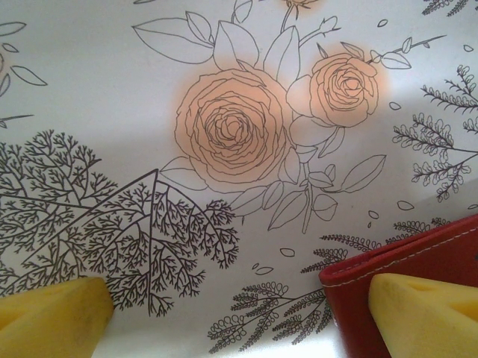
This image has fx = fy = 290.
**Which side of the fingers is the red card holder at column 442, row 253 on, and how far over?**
0.066 m to the right.

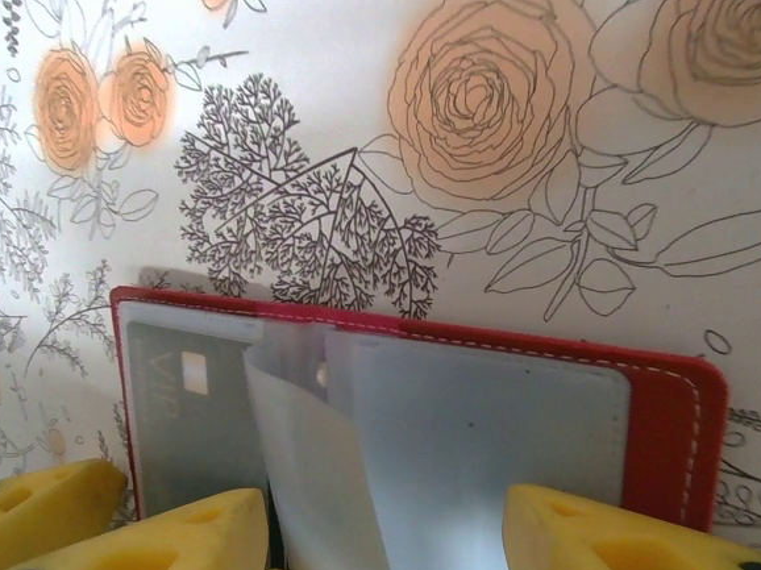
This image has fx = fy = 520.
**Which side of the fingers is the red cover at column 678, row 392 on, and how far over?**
0.046 m to the right.

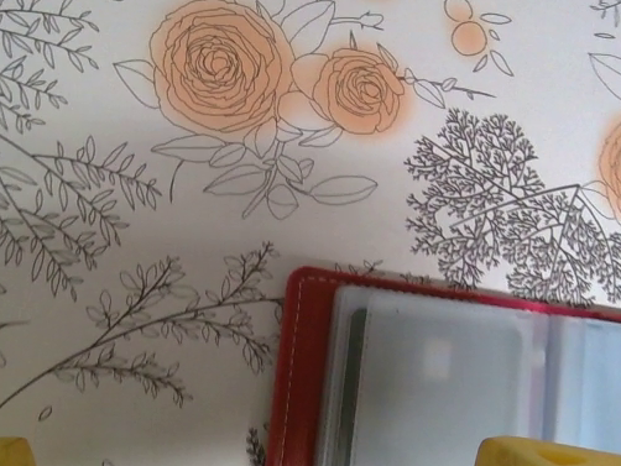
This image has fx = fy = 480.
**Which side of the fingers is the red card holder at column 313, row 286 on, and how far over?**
0.012 m to the right.

